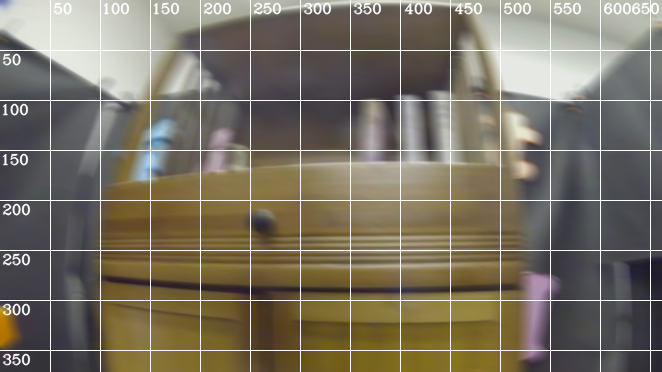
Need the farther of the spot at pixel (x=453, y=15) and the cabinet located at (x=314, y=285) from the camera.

the spot at pixel (x=453, y=15)

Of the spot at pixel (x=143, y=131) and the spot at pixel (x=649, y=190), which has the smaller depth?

the spot at pixel (x=143, y=131)

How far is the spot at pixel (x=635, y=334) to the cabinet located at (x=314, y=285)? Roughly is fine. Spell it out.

ninety-nine centimetres

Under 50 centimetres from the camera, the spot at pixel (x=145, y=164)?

no

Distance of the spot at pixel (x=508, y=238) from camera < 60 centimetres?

yes

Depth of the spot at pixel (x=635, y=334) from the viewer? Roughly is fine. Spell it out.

fifty-four centimetres

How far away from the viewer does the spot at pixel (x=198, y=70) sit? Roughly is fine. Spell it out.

seventy centimetres

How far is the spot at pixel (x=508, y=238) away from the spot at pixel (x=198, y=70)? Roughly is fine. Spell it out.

seventy-five centimetres

